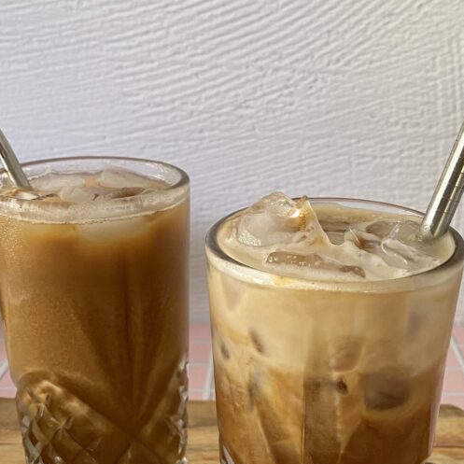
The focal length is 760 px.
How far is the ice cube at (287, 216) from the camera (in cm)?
24.6
